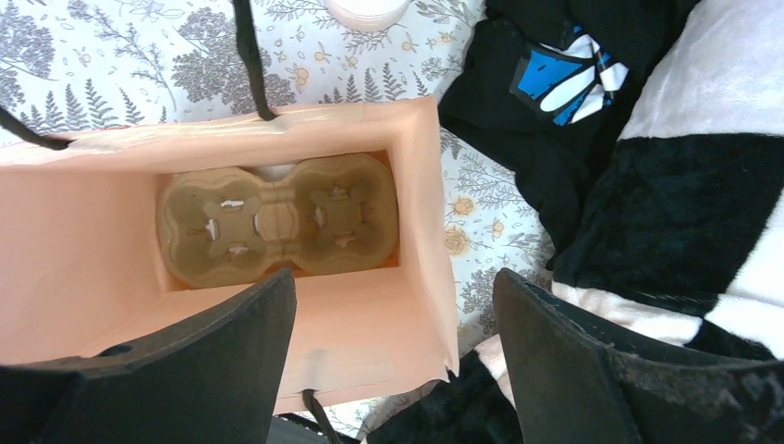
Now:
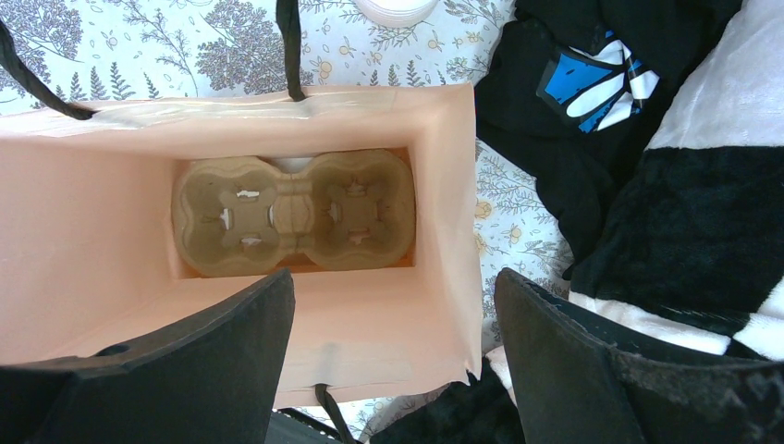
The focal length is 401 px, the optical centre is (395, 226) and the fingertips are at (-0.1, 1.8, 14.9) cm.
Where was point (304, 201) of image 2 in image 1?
[288, 208]
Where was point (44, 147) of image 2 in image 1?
[25, 173]
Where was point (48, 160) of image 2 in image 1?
[30, 185]
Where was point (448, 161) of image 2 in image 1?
[422, 165]
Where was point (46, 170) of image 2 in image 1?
[28, 194]
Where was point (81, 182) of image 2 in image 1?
[63, 205]
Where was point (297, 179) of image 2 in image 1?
[279, 187]
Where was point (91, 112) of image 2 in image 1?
[67, 141]
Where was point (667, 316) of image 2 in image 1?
[642, 301]
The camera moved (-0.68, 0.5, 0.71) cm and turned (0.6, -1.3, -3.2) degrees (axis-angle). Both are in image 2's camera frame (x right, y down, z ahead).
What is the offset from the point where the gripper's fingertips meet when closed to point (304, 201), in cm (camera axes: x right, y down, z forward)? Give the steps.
In image 1: (288, 208)
Lens distortion: small
With the camera's turn undone = (288, 208) rotated by (-0.6, 1.3, 3.2) degrees = (299, 207)
Disparity in y = 207 − 201 = 6 px, too small to triangulate
Depth ≈ 35.9 cm
Right of the camera = (x − centre x) × depth / focal length = (304 − 395) × 35.9 / 401 = -8.1 cm
Down from the camera = (y − centre y) × depth / focal length = (201 − 226) × 35.9 / 401 = -2.2 cm
Offset = (right, down, depth) − fingertips = (-8.1, -2.2, 35.9) − (-0.1, 1.8, 14.9) = (-8.0, -4.0, 21.0) cm
Between the fingers? no
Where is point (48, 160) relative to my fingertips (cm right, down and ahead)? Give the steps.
In image 1: (30, 185)
Lens distortion: too large to triangulate
Depth ≈ 21.5 cm
Right of the camera ≈ -18.9 cm
Down from the camera ≈ -3.6 cm
Offset = (right, down, depth) − fingertips = (-18.9, -3.6, 21.5) − (-0.1, 1.8, 14.9) = (-18.8, -5.4, 6.6) cm
Between the fingers? no
